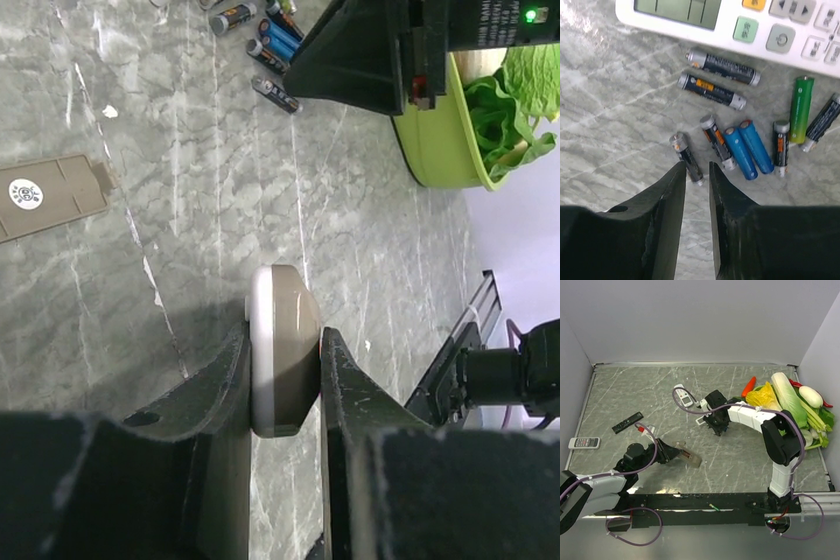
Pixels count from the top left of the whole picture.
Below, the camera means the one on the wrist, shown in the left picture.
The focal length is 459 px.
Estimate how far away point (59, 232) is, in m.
0.17
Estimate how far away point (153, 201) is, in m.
0.21
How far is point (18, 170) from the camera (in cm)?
16.1
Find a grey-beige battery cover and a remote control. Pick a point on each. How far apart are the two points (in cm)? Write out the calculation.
Grey-beige battery cover: pixel (21, 197), depth: about 16.0 cm
Remote control: pixel (281, 350), depth: about 12.2 cm
Difference in the image plane: about 10.7 cm
Depth difference = 16.0 - 12.2 = 3.8 cm
Distance = sqrt(difference in the image plane^2 + depth difference^2) = sqrt(10.7^2 + 3.8^2) = 11.4 cm
